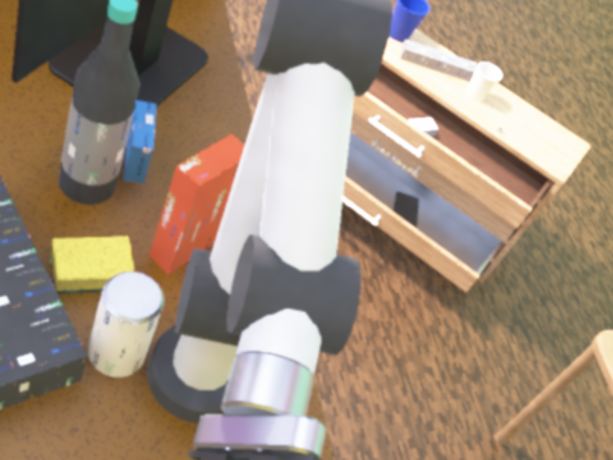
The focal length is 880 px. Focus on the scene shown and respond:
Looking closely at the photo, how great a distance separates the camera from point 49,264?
105.3 centimetres

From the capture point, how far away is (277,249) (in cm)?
75.4

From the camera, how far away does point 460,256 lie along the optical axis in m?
2.40

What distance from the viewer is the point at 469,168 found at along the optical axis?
2.14m

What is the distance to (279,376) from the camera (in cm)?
71.5

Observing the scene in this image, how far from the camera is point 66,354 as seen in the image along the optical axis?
0.93m

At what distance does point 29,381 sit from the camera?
0.91m

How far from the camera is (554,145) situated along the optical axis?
2276mm

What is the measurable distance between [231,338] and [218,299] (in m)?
0.05

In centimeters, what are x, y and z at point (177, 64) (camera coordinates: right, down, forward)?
(-20.0, -25.6, 134.0)

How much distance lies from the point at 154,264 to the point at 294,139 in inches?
16.67

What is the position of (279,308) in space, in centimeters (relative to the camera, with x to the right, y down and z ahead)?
(-2.3, 6.6, 74.3)

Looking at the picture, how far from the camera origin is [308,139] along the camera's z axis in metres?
0.74

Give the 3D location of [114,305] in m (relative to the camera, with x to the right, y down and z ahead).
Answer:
(-0.200, 0.079, 0.903)
